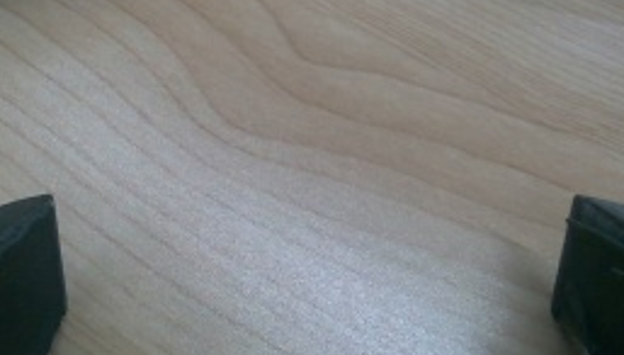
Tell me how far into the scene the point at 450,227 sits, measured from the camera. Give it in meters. 0.108 m or so.
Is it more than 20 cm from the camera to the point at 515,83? no
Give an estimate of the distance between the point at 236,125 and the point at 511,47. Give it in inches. Around 2.7 in.
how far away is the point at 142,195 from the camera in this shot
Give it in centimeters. The camera is 10.5 cm from the point at 142,195.
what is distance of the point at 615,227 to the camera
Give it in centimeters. About 7.9 cm from the camera.
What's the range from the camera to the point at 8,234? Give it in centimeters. The depth is 6.8 cm.
